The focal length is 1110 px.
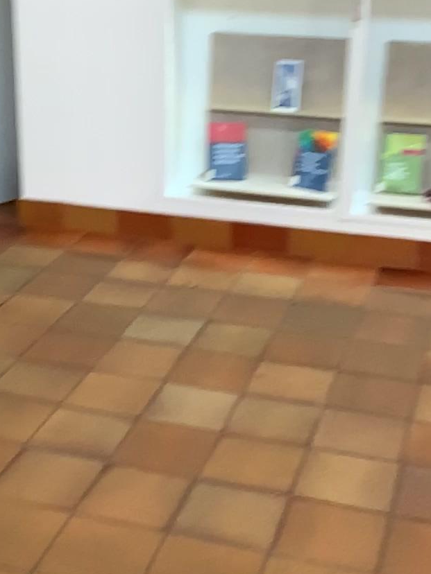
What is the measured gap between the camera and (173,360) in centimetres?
354

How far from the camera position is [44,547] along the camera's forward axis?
2.60 metres

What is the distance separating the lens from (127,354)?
3562 millimetres

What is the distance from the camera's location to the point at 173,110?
15.7 ft

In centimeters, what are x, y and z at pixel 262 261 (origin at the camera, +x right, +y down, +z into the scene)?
(18, -10, 433)

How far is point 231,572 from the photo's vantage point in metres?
2.54

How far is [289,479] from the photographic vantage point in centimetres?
292

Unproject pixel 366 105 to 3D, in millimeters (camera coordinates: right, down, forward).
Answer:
(592, -716, 4366)

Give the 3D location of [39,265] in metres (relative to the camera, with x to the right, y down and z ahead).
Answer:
(-0.68, -0.08, 4.23)

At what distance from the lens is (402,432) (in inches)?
125

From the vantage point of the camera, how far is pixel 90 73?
14.8 ft

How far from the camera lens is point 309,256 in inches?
172
